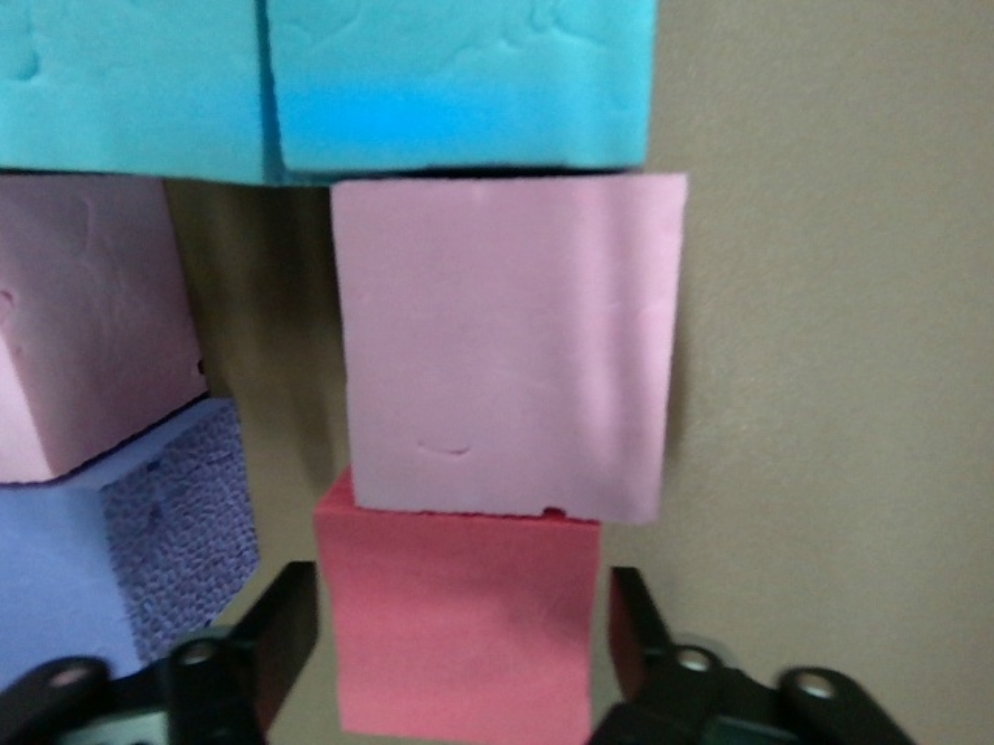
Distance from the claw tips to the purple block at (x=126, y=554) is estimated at 8.4 cm.
